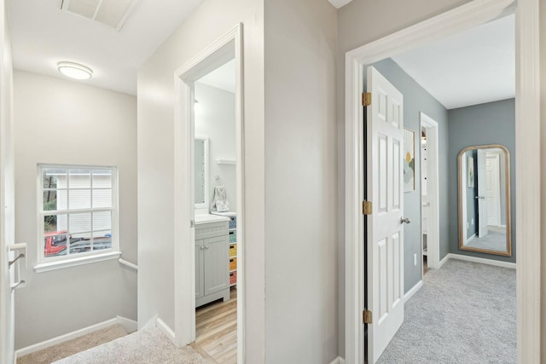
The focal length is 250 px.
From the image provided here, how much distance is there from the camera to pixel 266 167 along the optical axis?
1324 millimetres

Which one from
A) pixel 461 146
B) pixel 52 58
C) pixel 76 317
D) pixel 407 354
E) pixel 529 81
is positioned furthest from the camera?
pixel 461 146

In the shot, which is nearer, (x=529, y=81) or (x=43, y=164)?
(x=529, y=81)

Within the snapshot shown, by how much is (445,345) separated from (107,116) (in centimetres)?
440

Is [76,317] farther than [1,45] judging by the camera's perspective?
Yes

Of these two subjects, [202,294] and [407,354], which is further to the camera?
[202,294]

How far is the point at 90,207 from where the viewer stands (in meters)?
3.29

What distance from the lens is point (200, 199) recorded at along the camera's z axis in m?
3.36

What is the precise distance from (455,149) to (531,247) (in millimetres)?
3882

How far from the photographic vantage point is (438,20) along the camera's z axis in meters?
1.34

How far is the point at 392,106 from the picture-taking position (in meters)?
2.12

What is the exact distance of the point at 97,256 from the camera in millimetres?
3221

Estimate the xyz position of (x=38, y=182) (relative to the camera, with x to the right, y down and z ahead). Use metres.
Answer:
(-2.70, 0.01, 2.91)

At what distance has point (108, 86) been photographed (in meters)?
3.26

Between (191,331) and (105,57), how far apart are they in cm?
267

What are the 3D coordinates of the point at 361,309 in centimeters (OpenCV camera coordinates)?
(60, 87, 172)

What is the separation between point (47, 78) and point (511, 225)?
656cm

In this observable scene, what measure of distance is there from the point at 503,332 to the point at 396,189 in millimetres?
1593

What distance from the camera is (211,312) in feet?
8.81

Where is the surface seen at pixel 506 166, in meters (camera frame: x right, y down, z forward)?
(3.57, -0.23, 3.87)

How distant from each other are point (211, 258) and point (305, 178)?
1.81m

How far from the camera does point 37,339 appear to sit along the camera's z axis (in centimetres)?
274

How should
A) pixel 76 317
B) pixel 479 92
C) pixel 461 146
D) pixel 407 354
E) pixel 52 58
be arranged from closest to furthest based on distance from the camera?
pixel 407 354 → pixel 52 58 → pixel 76 317 → pixel 479 92 → pixel 461 146
